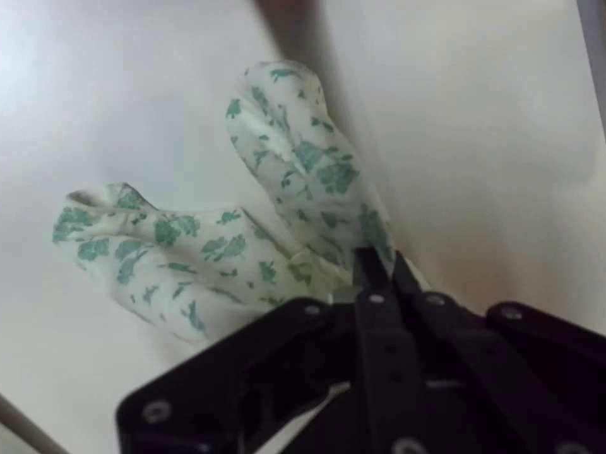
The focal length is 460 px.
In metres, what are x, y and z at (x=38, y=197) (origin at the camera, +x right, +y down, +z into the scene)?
(-0.138, -0.015, 0.241)

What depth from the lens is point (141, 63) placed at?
239mm

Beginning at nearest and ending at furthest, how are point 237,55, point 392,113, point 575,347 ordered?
point 575,347
point 237,55
point 392,113

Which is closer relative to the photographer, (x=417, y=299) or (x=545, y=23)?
(x=417, y=299)

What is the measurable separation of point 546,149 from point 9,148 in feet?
1.122

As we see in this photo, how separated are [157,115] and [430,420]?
0.220 metres

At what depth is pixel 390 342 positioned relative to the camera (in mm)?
101

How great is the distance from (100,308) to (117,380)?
5.0 cm

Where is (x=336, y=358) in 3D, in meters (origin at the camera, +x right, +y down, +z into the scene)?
(0.009, 0.035, 0.124)

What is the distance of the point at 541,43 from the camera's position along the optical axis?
12.28 inches

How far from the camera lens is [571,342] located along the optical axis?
0.359 ft

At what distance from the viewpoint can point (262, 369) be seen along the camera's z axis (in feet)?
0.327

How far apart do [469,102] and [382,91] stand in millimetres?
65

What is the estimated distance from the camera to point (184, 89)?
0.818 feet

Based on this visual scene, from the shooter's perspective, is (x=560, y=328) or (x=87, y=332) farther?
(x=87, y=332)

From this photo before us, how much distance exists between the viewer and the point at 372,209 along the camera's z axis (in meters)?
0.175

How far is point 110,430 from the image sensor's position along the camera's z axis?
7.8 cm

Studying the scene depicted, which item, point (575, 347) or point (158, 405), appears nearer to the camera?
point (158, 405)

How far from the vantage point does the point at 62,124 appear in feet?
0.772

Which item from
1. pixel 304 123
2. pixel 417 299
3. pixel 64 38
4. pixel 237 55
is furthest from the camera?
pixel 237 55

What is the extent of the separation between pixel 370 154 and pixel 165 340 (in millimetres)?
173

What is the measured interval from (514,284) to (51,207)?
328 millimetres

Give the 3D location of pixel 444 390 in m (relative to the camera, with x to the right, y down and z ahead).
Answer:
(0.030, 0.034, 0.097)
